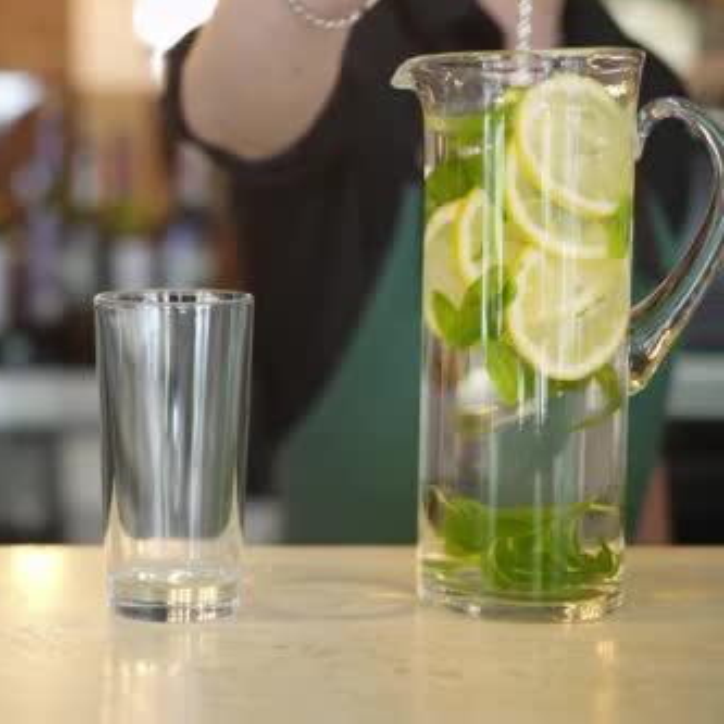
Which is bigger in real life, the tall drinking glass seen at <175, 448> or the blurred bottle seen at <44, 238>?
the blurred bottle
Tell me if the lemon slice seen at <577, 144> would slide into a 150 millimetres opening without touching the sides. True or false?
true
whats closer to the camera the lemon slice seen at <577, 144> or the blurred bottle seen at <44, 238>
the lemon slice
